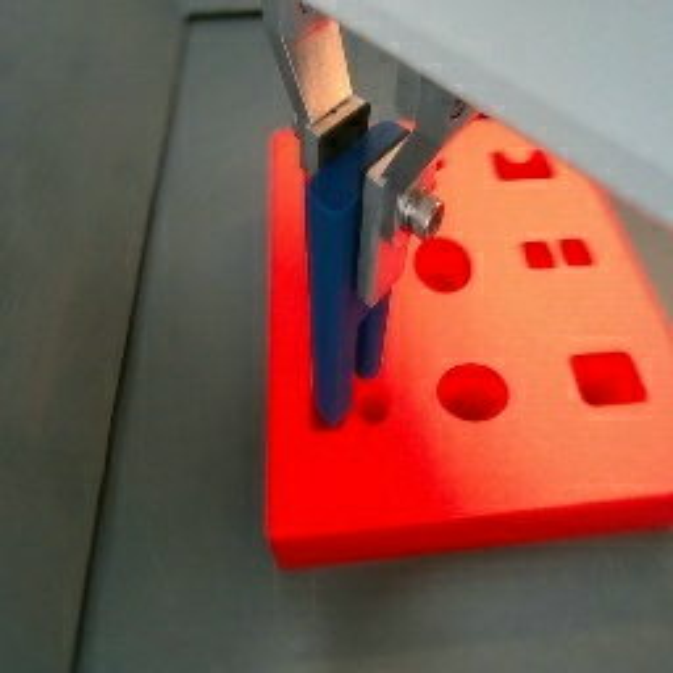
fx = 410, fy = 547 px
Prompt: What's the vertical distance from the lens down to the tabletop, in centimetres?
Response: 24.2

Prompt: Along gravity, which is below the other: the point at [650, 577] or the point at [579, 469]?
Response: point at [650, 577]

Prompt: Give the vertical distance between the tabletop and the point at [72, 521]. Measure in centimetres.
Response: 1.7

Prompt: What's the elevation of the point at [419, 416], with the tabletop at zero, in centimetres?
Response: 4.9

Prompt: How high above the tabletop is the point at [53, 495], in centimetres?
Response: 2.6

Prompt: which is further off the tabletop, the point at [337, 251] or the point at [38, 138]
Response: point at [337, 251]

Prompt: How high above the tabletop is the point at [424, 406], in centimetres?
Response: 4.9

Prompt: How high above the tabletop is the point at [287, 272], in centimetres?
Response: 4.9

